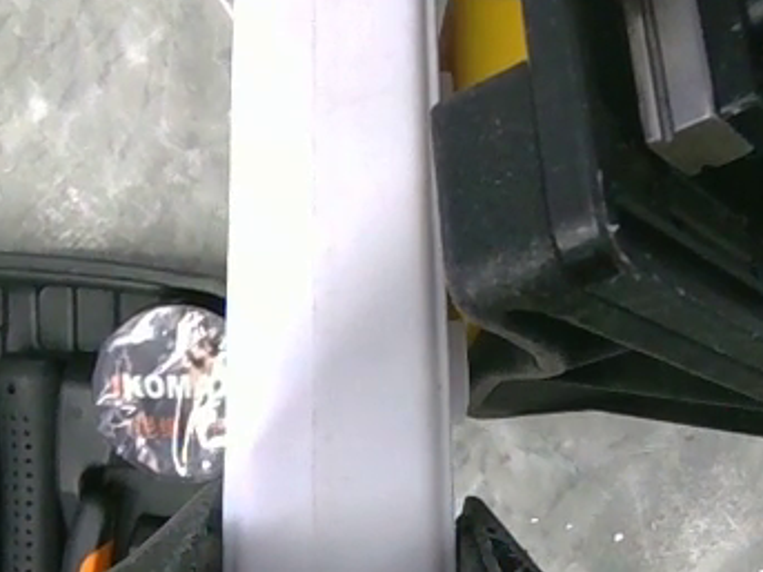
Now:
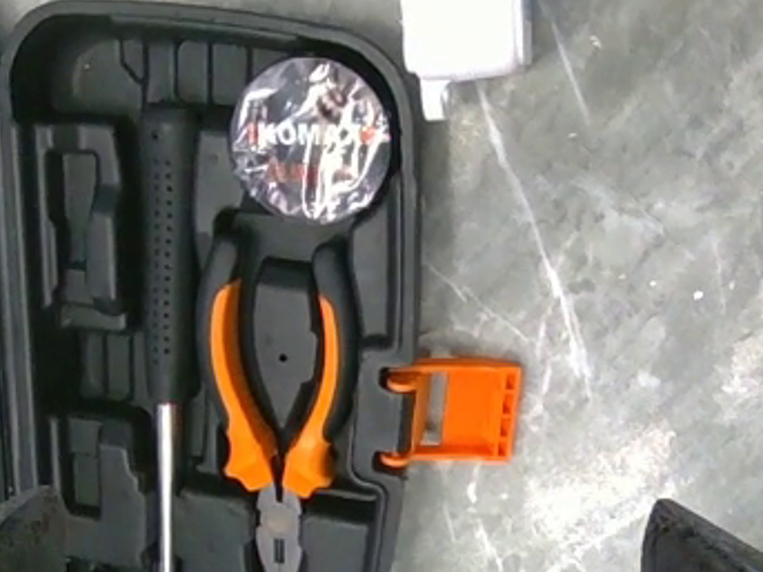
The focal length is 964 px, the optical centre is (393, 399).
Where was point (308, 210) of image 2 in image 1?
[180, 467]
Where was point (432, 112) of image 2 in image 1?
hidden
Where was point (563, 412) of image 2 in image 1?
out of view
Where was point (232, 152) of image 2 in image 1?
[96, 406]
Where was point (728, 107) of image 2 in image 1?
hidden
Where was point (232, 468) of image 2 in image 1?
out of view
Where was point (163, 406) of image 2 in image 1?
out of view
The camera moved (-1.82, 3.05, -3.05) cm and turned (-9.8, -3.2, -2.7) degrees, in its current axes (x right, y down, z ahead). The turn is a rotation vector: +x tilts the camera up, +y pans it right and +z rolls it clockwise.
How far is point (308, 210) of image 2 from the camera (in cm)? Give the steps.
Match in image 1: (180, 467)
Lens distortion: small
With the camera's turn undone = (180, 467) rotated by (9.8, 3.2, 2.7) degrees = (236, 293)
Disparity in y = 293 − 210 = 83 px
Pixels from centre = 293 − 399 = -106 px
Depth = (focal length × move down − pixels from centre × move ahead) / disparity = (964 × 3.05 − (-106) × (-3.05)) / 83 = (2940.2 − 323.3) / 83 = 2616.9 / 83 = 31.5 cm
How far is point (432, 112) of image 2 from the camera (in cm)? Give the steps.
Match in image 1: hidden, so can't triangulate
Depth ≈ 27.5 cm
